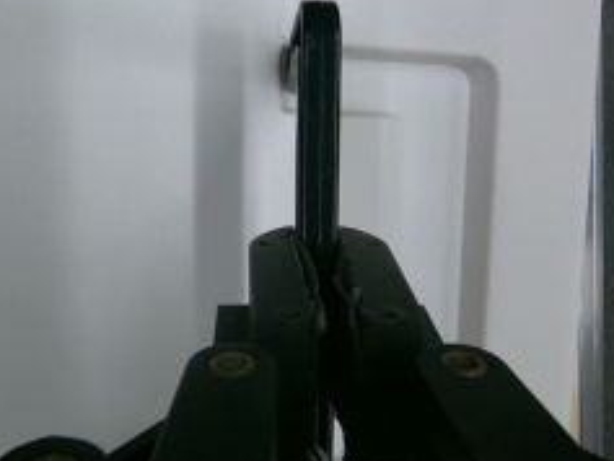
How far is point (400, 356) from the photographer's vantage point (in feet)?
0.26

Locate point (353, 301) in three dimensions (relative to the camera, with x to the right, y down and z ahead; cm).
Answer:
(0.7, 1.1, 8.7)

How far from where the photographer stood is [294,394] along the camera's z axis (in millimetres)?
79

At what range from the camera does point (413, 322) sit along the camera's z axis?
0.08 m

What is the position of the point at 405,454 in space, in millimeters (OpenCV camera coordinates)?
(14, 32, 80)

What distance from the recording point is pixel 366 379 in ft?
0.26

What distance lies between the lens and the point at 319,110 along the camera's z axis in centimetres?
10.0

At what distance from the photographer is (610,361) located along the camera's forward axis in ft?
4.19

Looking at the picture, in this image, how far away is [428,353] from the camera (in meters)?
0.08

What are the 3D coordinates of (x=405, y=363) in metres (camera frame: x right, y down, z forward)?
(0.014, 0.019, 0.080)

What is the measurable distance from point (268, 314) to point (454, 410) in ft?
0.10

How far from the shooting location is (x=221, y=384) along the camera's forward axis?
0.224 feet

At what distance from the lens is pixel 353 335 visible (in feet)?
0.28
